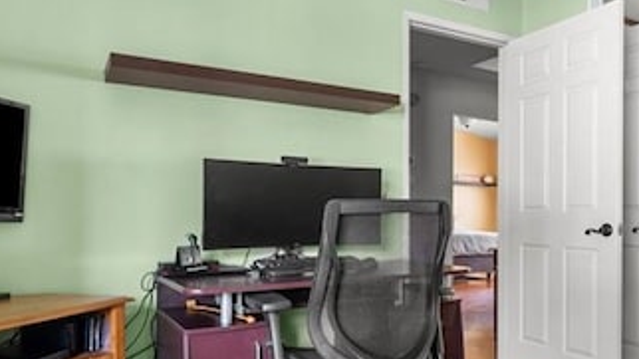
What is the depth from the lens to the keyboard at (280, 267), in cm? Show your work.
Edge pixels: (252, 268), (315, 268)
Real size across the view ≈ 28.1 cm
Size in pixels = 315 - 252 = 63 px
Focal length ≈ 520 px
Distance = focal length · real size / size in pixels = 520 · 28.1 / 63 = 231.9 cm
